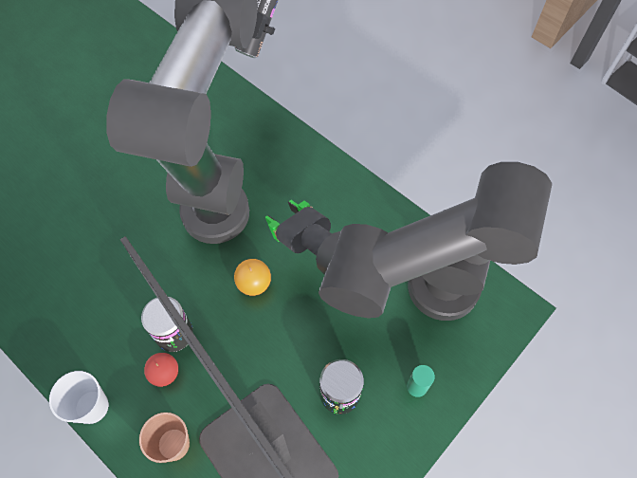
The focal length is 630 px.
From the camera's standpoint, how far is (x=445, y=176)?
7.589 feet

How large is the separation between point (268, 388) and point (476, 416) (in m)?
1.000

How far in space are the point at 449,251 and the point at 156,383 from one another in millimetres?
577

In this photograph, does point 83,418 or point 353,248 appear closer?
point 353,248

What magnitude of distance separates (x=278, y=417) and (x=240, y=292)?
0.848ft

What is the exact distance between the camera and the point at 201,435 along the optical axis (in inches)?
44.34

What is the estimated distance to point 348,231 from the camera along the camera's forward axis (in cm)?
101.4

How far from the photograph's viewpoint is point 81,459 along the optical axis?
6.180ft

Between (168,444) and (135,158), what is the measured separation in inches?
24.52

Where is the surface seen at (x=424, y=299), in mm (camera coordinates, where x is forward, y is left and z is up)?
(1213, -202, -115)

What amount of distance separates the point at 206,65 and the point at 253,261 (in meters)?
0.393

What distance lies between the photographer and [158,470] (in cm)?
111.0

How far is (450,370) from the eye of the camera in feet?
3.897

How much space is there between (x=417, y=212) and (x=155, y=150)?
622mm

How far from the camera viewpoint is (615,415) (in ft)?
6.366

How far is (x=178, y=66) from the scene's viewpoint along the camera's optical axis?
3.126ft

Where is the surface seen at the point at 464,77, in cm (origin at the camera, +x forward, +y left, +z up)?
(251.4, -57.5, 63.8)

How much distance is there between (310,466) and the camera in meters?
1.104

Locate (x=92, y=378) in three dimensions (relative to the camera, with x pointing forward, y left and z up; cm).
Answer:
(109.5, 39.3, -24.3)
